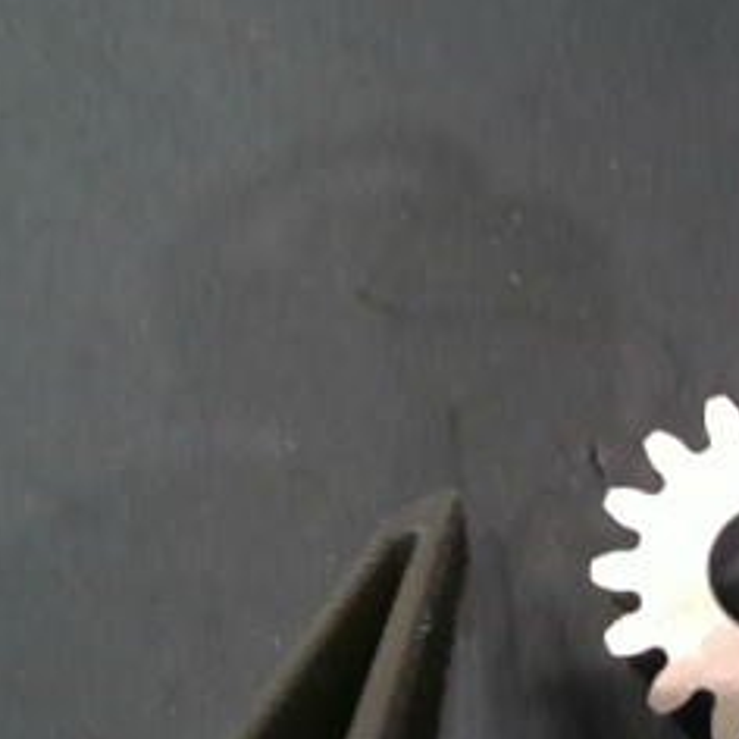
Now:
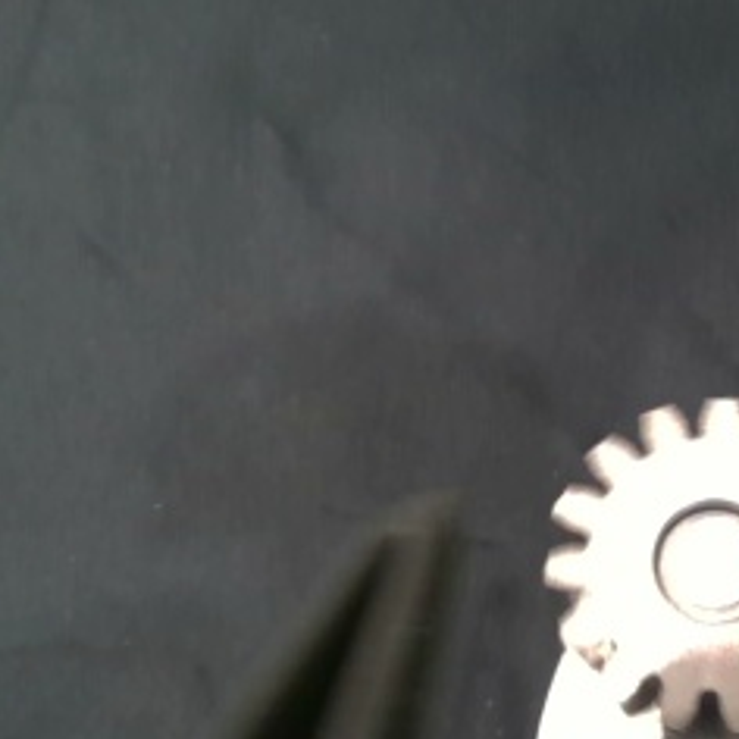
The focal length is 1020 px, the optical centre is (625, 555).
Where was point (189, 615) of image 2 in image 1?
[660, 299]
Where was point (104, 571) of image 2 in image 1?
[560, 245]
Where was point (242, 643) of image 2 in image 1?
[723, 334]
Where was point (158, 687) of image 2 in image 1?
[625, 377]
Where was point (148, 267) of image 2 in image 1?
out of view
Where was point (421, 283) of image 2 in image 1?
out of view
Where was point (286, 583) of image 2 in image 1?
out of view
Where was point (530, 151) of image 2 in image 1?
out of view
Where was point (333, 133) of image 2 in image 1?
out of view
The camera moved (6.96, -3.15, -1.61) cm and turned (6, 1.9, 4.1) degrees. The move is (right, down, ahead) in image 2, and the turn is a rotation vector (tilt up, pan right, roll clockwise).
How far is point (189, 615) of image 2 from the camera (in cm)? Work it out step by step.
In image 1: (660, 299)
Lens distortion: small
Without the rotation = (660, 299) rotated by (-6, -1.9, -4.1) degrees = (612, 409)
Shift in x = 612 - 189 = 423 px
Pixels from centre = 612 - 625 = -13 px
Depth = (focal length * move right - pixels from centre * move ahead) / shift = (1020 * 6.96 - (-13) * (-1.61)) / 423 = (7099.2 - 20.93) / 423 = 7078.27 / 423 = 16.7 cm
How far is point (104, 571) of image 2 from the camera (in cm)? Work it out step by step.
In image 1: (560, 245)
Lens distortion: small
Without the rotation = (560, 245) rotated by (-6, -1.9, -4.1) degrees = (510, 364)
Shift in x = 510 - 104 = 406 px
Pixels from centre = 510 - 625 = -115 px
Depth = (focal length * move right - pixels from centre * move ahead) / shift = (1020 * 6.96 - (-115) * (-1.61)) / 406 = (7099.2 - 185.15) / 406 = 6914.05 / 406 = 17.0 cm
